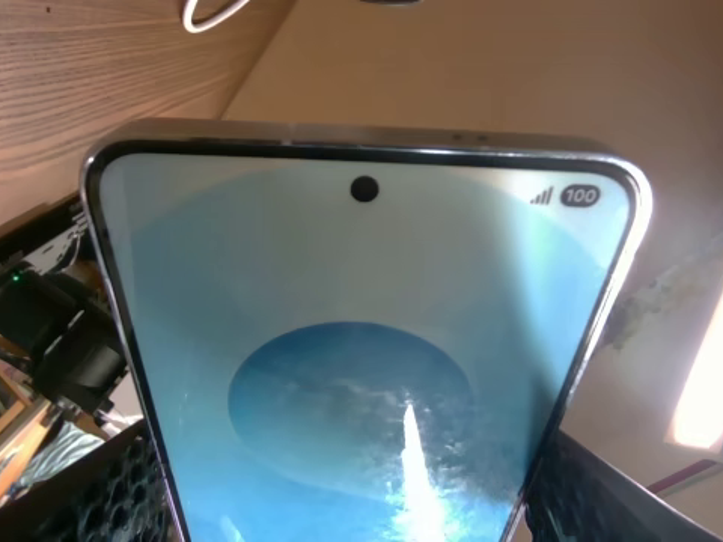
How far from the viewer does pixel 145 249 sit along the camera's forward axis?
66 mm

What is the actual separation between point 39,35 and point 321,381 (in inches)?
12.95

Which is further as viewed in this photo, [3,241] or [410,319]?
[3,241]

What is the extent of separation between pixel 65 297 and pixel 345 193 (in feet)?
1.554

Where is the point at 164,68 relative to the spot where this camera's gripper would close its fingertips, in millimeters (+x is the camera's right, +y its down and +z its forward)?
(-199, -243, 400)

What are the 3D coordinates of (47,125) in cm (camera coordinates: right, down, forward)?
(-24.6, -11.4, 37.3)

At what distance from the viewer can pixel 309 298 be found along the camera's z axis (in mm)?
71

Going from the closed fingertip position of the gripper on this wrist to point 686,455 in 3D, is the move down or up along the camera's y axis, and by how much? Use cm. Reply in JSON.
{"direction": "down", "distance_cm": 62.5}

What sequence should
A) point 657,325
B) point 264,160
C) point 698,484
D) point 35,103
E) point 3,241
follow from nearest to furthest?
1. point 264,160
2. point 35,103
3. point 3,241
4. point 698,484
5. point 657,325

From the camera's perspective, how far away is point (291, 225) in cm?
6.5

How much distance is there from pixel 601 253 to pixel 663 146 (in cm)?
87.1

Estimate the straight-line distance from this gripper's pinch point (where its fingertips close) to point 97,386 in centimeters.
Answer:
40.4

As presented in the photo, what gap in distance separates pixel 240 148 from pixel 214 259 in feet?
0.054

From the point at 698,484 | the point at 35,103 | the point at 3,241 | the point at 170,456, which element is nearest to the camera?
the point at 170,456

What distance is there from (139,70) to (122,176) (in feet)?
1.495

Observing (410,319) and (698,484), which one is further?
(698,484)

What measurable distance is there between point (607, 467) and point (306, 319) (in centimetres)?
5.1

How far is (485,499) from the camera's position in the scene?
0.094 m

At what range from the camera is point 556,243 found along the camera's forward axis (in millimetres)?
67

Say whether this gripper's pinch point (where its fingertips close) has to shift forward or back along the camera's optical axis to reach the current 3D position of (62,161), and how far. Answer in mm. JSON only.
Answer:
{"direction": "forward", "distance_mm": 345}

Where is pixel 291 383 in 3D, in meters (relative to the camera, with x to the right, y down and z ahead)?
(-0.011, 0.018, 0.079)

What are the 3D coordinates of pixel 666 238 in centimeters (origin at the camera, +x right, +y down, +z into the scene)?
(53.1, -5.6, 85.8)

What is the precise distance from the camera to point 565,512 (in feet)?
0.256

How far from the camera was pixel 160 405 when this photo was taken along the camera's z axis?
8.1cm

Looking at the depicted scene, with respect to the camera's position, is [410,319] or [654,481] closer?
[410,319]

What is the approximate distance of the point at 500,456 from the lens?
0.290 feet

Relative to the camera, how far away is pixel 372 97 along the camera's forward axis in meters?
0.803
